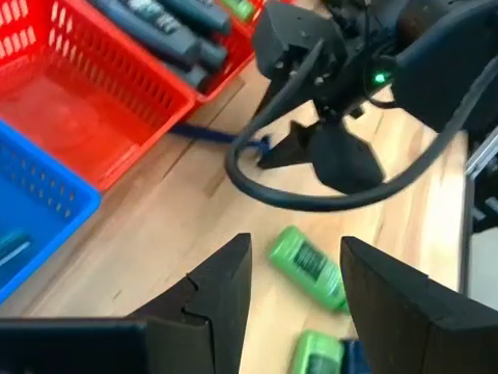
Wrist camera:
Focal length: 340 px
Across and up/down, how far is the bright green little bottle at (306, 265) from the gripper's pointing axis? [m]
Right: 0.025m, then down: 0.110m.

